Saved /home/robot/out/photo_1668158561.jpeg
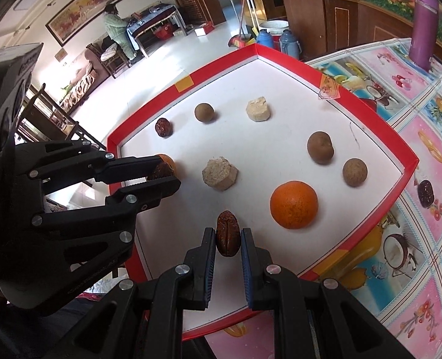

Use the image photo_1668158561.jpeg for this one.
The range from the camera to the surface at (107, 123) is 1.95 m.
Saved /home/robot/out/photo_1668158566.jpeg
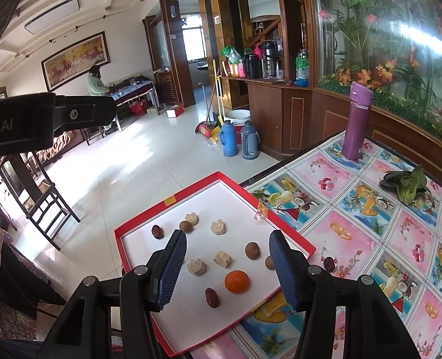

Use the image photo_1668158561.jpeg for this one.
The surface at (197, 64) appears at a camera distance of 1.86 m.
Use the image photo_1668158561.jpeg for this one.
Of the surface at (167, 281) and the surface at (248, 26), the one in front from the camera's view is the surface at (167, 281).
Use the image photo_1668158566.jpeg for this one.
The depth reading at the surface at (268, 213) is 0.32 m.
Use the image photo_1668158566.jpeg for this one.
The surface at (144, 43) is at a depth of 3.63 m.
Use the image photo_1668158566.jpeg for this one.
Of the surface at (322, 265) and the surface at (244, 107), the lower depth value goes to the surface at (322, 265).
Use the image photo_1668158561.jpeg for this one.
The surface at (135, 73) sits 2.43 m from the camera.
